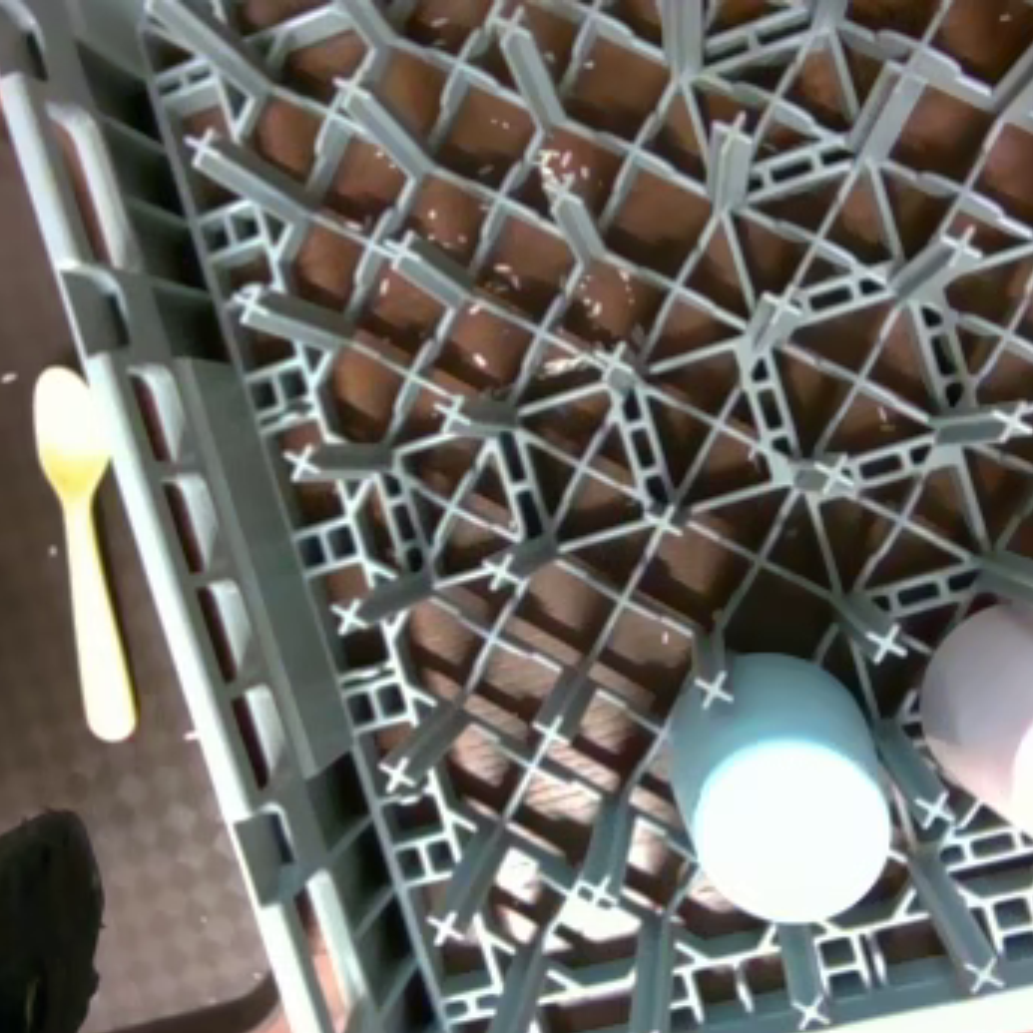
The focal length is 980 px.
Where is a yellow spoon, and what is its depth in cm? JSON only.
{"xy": [70, 435], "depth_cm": 41.1}
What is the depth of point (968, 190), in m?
0.342
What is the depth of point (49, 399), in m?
0.412
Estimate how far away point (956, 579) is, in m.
0.364
